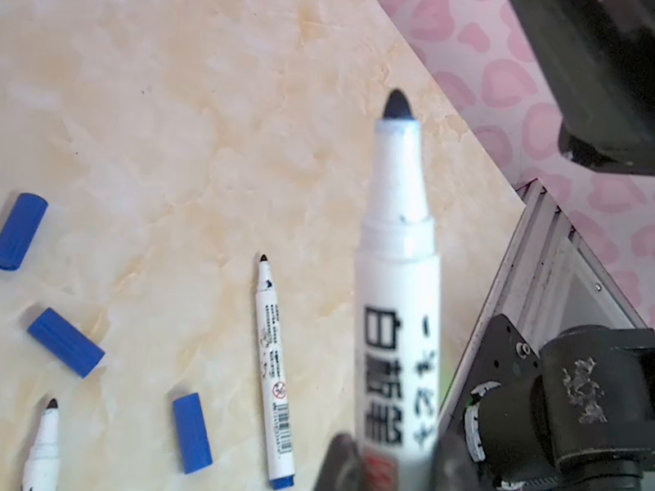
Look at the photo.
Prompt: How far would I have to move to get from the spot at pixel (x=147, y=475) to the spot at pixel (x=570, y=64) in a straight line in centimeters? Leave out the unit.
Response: 27.8

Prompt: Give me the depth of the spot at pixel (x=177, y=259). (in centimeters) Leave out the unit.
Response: 34.4

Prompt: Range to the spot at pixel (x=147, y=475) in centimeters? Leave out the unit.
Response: 30.0

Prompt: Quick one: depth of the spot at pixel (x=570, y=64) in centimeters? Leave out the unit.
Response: 9.3

